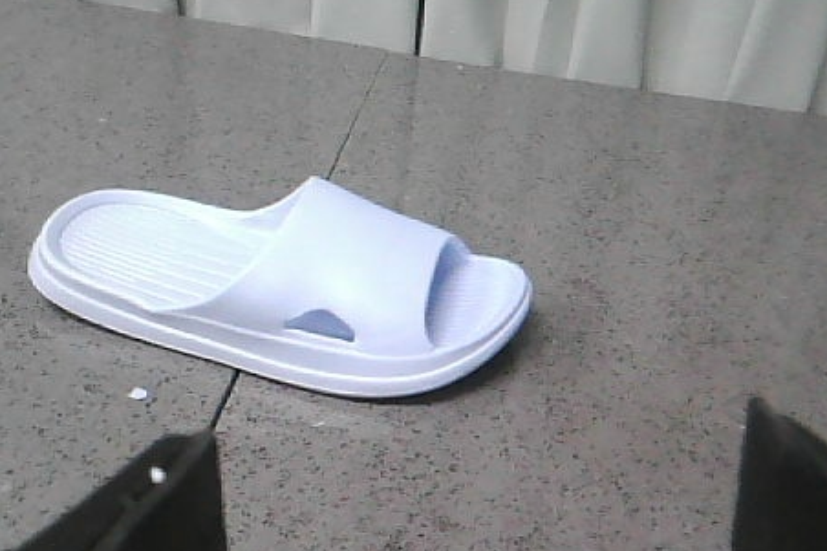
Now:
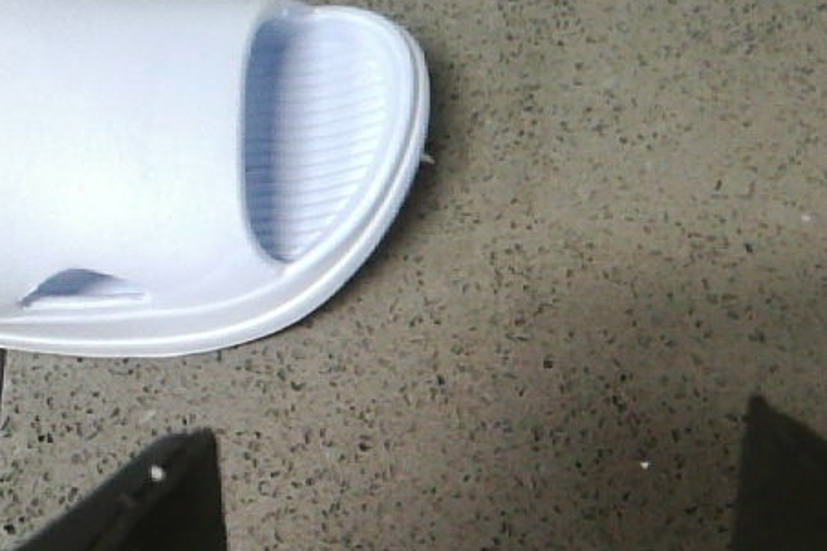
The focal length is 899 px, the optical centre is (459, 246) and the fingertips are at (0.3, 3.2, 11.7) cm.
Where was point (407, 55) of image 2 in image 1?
[523, 280]
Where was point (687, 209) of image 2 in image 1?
[670, 405]
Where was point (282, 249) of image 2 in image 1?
[435, 340]
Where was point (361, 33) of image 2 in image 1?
[496, 269]
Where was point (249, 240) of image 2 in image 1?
[423, 323]
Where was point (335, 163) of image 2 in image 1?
[471, 316]
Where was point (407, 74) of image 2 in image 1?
[521, 287]
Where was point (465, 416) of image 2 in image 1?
[519, 469]
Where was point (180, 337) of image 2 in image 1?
[358, 378]
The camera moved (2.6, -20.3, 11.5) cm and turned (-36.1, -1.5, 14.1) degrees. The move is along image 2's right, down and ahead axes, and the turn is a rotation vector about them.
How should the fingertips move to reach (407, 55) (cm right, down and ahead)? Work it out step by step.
In image 1: (523, 280)
Lens distortion: small
With the camera's turn undone = (523, 280) rotated by (36.1, 1.5, -14.1) degrees = (489, -379)
Shift in y = -379 - 55 = -434 px
Pixels from centre = -379 - 246 = -625 px
Depth = (focal length * move down - pixels from centre * move ahead) / shift = (899 * (-20.3) - (-625) * 11.5) / (-434) = (-18249.7 - (-7187.5)) / (-434) = -11062.2 / (-434) = 25.5 cm
Right of the camera = (x - centre x) * depth / focal length = (407 - 459) * 25.5 / 899 = -1.5 cm
Down from the camera = (y - centre y) * depth / focal length = (55 - 246) * 25.5 / 899 = -5.4 cm
From the fingertips = (right, down, depth) - fingertips = (-1.5, -5.4, 25.5) - (0.3, 3.2, 11.7) = (-1.8, -8.6, 13.8) cm
Between the fingers? no
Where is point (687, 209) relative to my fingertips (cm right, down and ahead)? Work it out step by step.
In image 1: (670, 405)
Lens distortion: small
With the camera's turn undone = (670, 405) rotated by (36.1, 1.5, -14.1) degrees = (681, -260)
Shift in y = -260 - 209 = -469 px
Pixels from centre = -260 - 246 = -506 px
Depth = (focal length * move down - pixels from centre * move ahead) / shift = (899 * (-20.3) - (-506) * 11.5) / (-469) = (-18249.7 - (-5819)) / (-469) = -12430.7 / (-469) = 26.5 cm
Right of the camera = (x - centre x) * depth / focal length = (687 - 459) * 26.5 / 899 = 6.7 cm
Down from the camera = (y - centre y) * depth / focal length = (209 - 246) * 26.5 / 899 = -1.1 cm
From the fingertips = (right, down, depth) - fingertips = (6.7, -1.1, 26.5) - (0.3, 3.2, 11.7) = (6.4, -4.3, 14.8) cm
Between the fingers? no
